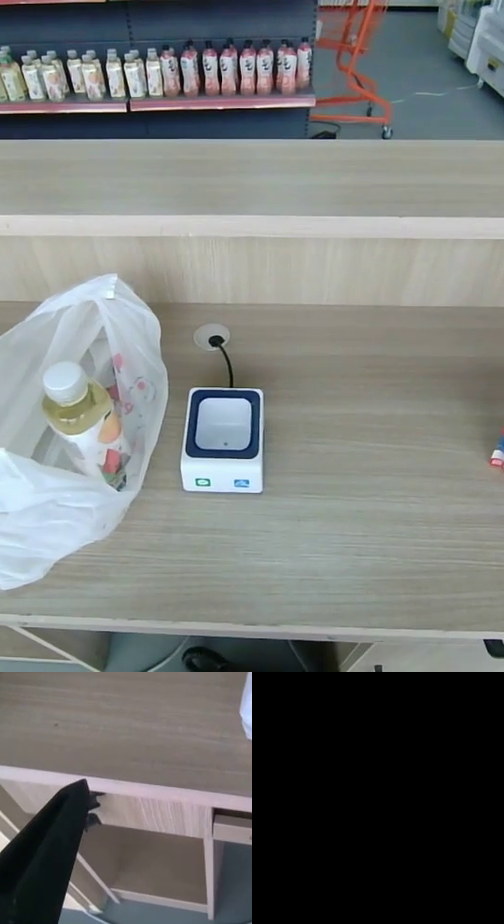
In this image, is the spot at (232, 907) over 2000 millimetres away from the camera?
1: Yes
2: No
2
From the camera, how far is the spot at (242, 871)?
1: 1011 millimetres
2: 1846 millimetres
1
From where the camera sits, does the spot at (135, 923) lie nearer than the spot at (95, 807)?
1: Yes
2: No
2
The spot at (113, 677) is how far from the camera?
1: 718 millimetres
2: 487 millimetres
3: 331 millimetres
2
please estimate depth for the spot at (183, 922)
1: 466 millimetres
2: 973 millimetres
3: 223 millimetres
2
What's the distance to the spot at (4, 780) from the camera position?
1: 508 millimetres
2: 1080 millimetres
1
